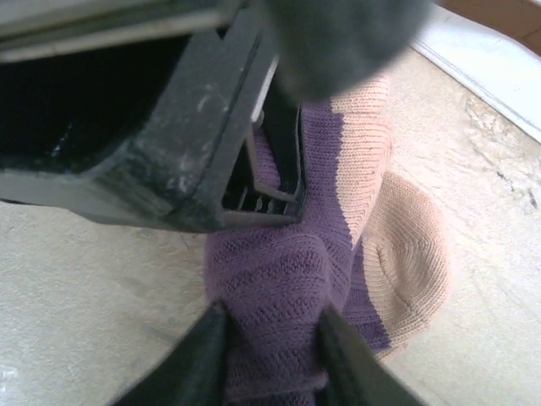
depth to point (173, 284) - 4.7 in.
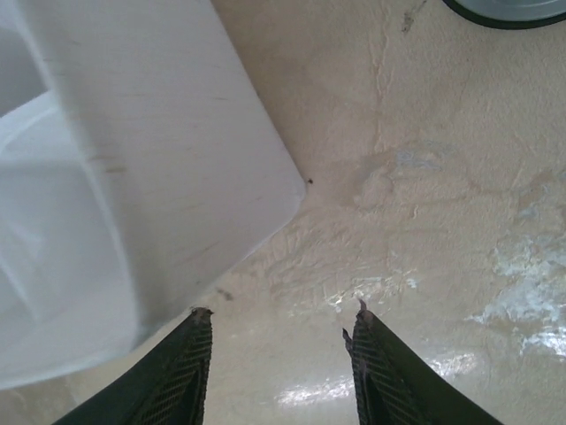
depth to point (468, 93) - 5.5 in.
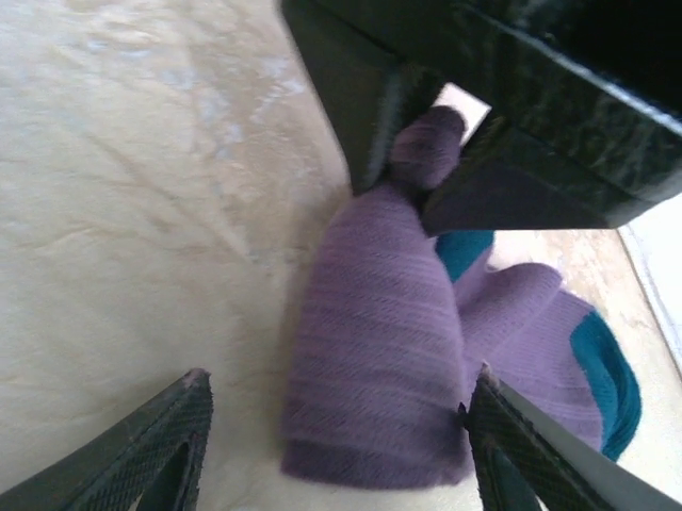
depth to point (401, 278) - 3.9 in.
